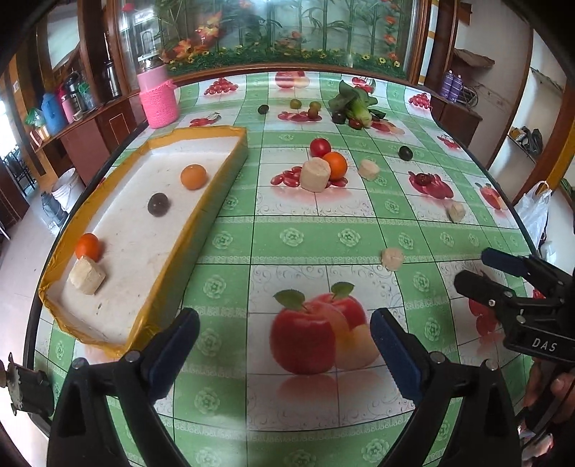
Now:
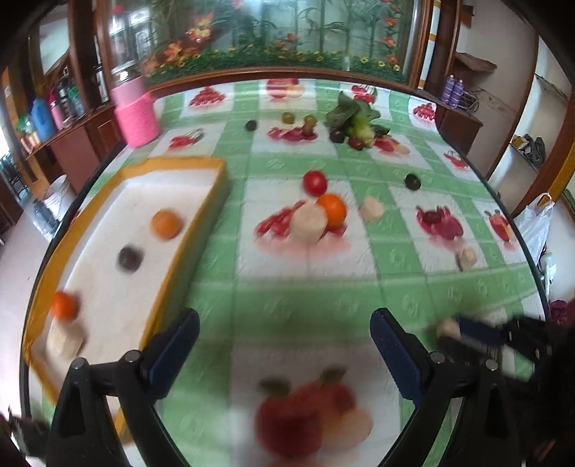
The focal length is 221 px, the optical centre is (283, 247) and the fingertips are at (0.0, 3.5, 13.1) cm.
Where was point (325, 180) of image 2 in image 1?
[329, 145]
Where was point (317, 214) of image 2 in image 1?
[322, 165]
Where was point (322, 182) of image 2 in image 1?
[326, 146]
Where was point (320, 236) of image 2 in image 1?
[325, 186]
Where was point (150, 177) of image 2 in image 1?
[175, 147]
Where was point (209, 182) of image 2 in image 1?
[231, 146]
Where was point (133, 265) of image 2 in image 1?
[162, 210]
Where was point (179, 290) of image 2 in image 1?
[203, 226]
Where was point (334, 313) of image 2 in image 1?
[340, 240]
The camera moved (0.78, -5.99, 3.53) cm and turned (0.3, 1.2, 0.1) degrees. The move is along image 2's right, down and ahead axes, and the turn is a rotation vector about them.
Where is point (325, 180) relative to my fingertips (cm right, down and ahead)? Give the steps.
In image 1: (329, 145)
Lens distortion: too large to triangulate
Depth by eye ~ 24.1 cm
Right of the camera ~ 4.8 cm
Down from the camera ~ -7.6 cm
From the fingertips = (right, down, depth) - fingertips = (4.8, -7.6, 24.1) - (0.0, 3.5, 13.1) = (4.8, -11.1, 11.0) cm
If I closed now, would that point be between the fingertips? no
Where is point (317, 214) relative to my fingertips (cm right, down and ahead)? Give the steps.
In image 1: (322, 165)
Lens distortion: too large to triangulate
Depth by eye ~ 19.7 cm
Right of the camera = (x - centre x) * depth / focal length = (317 - 283) * 19.7 / 221 = 3.0 cm
Down from the camera = (y - centre y) * depth / focal length = (214 - 247) * 19.7 / 221 = -2.9 cm
From the fingertips = (right, down, depth) - fingertips = (3.0, -2.9, 19.7) - (0.0, 3.5, 13.1) = (3.0, -6.4, 6.6) cm
If I closed now, would that point be between the fingertips? no
